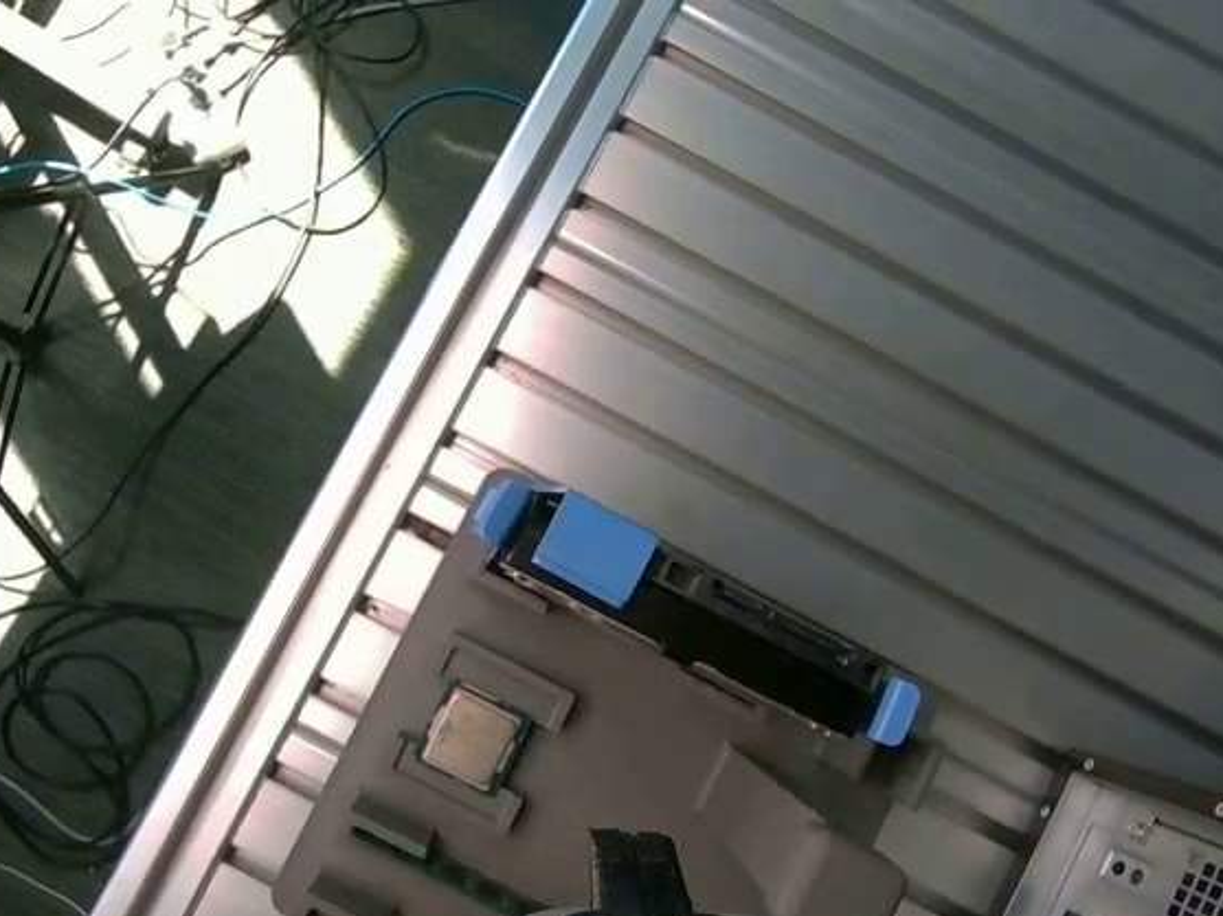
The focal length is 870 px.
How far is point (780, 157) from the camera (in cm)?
38.6
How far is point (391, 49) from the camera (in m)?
1.23
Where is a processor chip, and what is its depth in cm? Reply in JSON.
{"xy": [470, 741], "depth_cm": 35.1}
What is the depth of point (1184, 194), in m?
0.39
